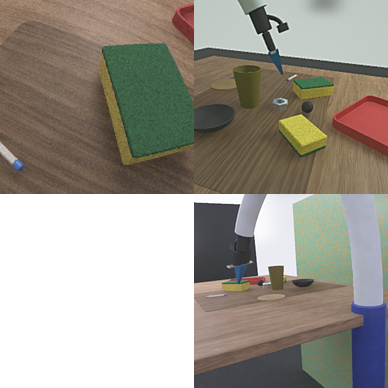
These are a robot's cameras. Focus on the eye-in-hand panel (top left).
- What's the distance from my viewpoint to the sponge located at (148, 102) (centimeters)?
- 16.8 cm
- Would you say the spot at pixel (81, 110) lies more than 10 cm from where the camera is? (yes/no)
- yes
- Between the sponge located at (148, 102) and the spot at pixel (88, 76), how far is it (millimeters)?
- 84 mm
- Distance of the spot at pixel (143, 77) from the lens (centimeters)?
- 18.1 cm
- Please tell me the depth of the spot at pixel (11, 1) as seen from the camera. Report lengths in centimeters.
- 29.1 cm
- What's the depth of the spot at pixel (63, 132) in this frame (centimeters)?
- 19.1 cm
